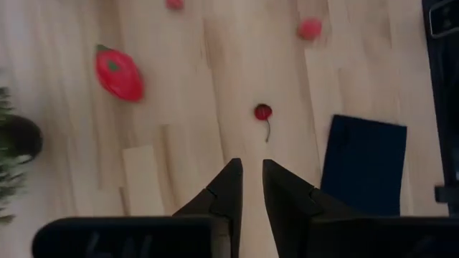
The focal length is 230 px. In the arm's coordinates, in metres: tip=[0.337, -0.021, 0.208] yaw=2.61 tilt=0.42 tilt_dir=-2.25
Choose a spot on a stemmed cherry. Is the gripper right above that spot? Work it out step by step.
Stemmed cherry: pixel (263, 112)
Where the gripper would land: (229, 154)
Offset right in the image ~ 0.046 m
Offset up in the image ~ 0.057 m
Image right, in the arm's axes = (cos(yaw), sin(yaw)) = (cos(2.61), sin(2.61)) = (-0.862, 0.507)
Image up, in the arm's axes = (-sin(yaw), cos(yaw)) = (-0.507, -0.862)
Move = offset right * image right + offset up * image up = 0.046 * (-0.862, 0.507) + 0.057 * (-0.507, -0.862) = (-0.069, -0.026) m
Target = tip + move = (0.337, -0.021) + (-0.069, -0.026) = (0.268, -0.047) m
Distance to move = sqrt((-0.069)**2 + (-0.026)**2) = 0.074 m
Lined up (within 0.02 m)? 0.074 >= 0.02, so no
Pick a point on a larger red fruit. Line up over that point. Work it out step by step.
Larger red fruit: pixel (119, 73)
Where the gripper would land: (229, 154)
Offset right in the image ~ -0.132 m
Offset up in the image ~ 0.098 m
Image right, in the arm's axes = (cos(yaw), sin(yaw)) = (cos(2.61), sin(2.61)) = (-0.862, 0.507)
Image up, in the arm's axes = (-sin(yaw), cos(yaw)) = (-0.507, -0.862)
Move = offset right * image right + offset up * image up = -0.132 * (-0.862, 0.507) + 0.098 * (-0.507, -0.862) = (0.064, -0.151) m
Target = tip + move = (0.337, -0.021) + (0.064, -0.151) = (0.401, -0.172) m
Distance to move = sqrt(0.064**2 + (-0.151)**2) = 0.164 m
Already lined up (within 0.02 m)? 0.164 >= 0.02, so no
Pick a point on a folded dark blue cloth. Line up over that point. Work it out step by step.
Folded dark blue cloth: pixel (363, 164)
Where the gripper would land: (229, 154)
Offset right in the image ~ 0.195 m
Offset up in the image ~ -0.015 m
Image right, in the arm's axes = (cos(yaw), sin(yaw)) = (cos(2.61), sin(2.61)) = (-0.862, 0.507)
Image up, in the arm's axes = (-sin(yaw), cos(yaw)) = (-0.507, -0.862)
Move = offset right * image right + offset up * image up = 0.195 * (-0.862, 0.507) + (-0.015) * (-0.507, -0.862) = (-0.160, 0.112) m
Target = tip + move = (0.337, -0.021) + (-0.160, 0.112) = (0.177, 0.091) m
Distance to move = sqrt((-0.160)**2 + 0.112**2) = 0.195 m
Already lined up (within 0.02 m)? 0.195 >= 0.02, so no
